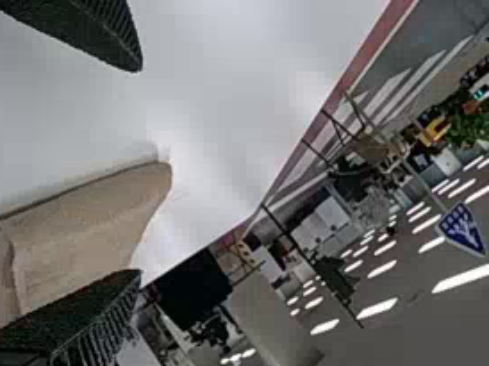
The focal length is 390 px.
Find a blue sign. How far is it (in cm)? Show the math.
Location: (457, 225)
Opposite edges: (447, 215), (484, 251)
Size in the image = √((484 − 447)² + (251 − 215)²) = 52 px
Real size ≈ 43.8 cm
Distance from the camera = focal length × real size ÷ size in the image = 390 × 43.8 ÷ 52 = 328.5 cm
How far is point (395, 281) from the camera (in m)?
7.261
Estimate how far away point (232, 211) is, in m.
0.948
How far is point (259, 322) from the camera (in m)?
6.418
